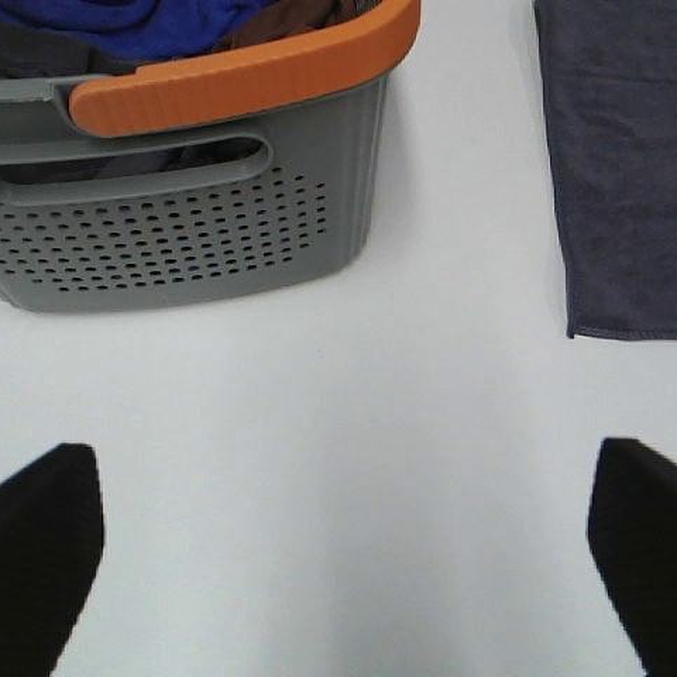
The grey perforated basket seen at <274, 217> lies at roughly 354 millimetres from the camera.
The blue cloth seen at <133, 28> lies at roughly 472 millimetres from the camera.
The horizontal and vertical correction to target the blue cloth seen at <133, 28> is 137 millimetres left and 80 millimetres up.
The grey perforated basket seen at <274, 217> lies to the gripper's left.
